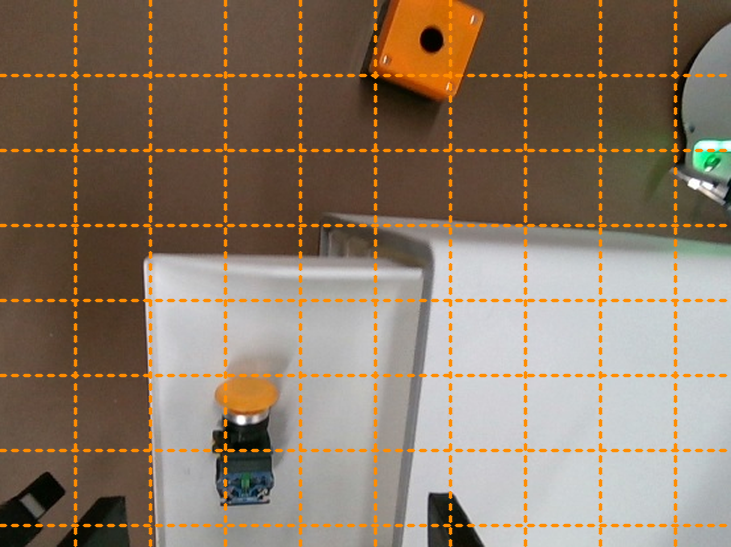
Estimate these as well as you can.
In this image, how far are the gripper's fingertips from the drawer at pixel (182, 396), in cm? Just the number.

18.1

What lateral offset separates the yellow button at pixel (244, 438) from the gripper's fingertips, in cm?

2.9 left

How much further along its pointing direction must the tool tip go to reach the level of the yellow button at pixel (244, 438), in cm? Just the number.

15.0

